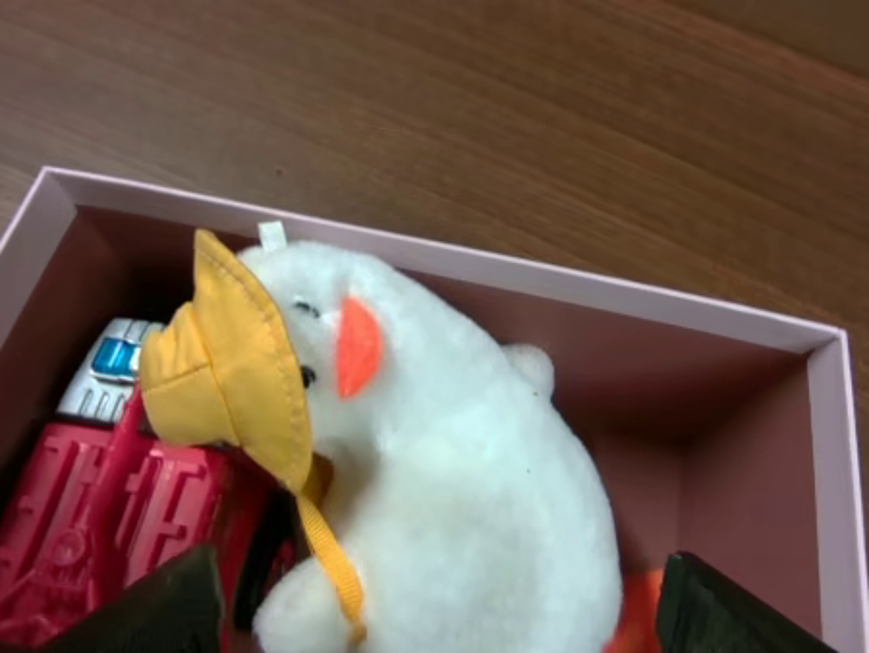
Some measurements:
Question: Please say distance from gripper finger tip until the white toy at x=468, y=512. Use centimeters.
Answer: 3.2cm

